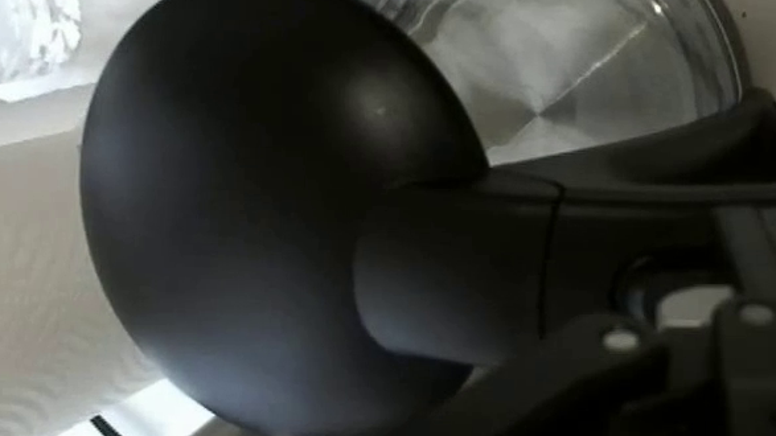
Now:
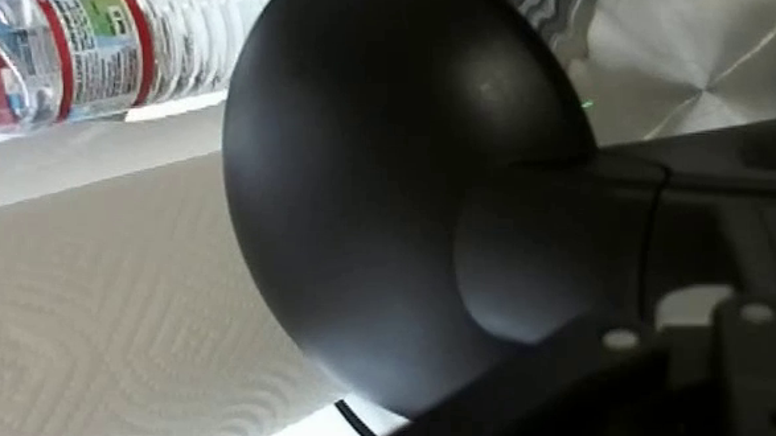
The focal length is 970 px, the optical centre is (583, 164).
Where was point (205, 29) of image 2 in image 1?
out of view
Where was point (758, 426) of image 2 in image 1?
on the gripper
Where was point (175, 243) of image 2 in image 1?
out of view
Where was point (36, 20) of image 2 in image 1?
out of view
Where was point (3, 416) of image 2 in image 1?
out of view
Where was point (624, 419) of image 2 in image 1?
on the gripper
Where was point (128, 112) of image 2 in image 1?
out of view
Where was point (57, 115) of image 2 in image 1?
out of view
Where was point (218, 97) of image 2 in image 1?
out of view
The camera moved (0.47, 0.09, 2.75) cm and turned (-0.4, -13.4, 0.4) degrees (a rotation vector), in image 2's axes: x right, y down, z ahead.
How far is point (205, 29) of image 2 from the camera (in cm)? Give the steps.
In image 1: out of view, so can't triangulate
Depth by eye: about 47.8 cm
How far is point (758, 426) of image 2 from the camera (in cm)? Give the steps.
In image 1: it moves with the camera, so can't triangulate
Depth by eye: about 9.6 cm
